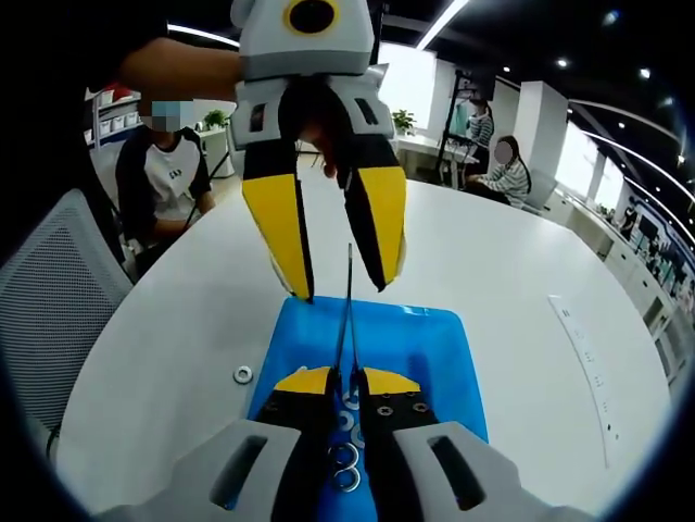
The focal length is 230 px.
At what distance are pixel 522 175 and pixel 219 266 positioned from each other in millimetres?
2092

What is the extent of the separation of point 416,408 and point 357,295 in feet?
0.544

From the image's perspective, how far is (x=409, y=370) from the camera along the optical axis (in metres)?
0.164

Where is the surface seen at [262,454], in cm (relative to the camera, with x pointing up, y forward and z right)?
(-5.5, 4.6, -2.5)

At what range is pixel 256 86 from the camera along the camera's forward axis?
9.0cm

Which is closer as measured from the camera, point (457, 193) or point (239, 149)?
point (239, 149)

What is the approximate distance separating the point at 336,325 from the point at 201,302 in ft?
0.472

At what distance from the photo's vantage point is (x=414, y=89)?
301.2 centimetres

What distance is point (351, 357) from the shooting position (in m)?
0.170

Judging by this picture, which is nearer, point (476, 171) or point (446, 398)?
point (446, 398)

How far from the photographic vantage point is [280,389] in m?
0.080

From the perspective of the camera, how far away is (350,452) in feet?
0.360

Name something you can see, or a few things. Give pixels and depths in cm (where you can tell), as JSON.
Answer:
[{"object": "tweezers", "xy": [349, 315]}, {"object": "blue container", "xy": [429, 349], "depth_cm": 16.3}, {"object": "white table", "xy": [510, 272], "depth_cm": 29.7}]

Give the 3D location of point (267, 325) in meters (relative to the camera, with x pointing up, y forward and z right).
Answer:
(-0.053, 0.188, -0.072)

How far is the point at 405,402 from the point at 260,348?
0.442 feet

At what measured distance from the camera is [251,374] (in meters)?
0.148

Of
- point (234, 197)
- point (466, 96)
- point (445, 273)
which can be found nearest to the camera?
point (445, 273)

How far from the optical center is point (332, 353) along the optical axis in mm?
170
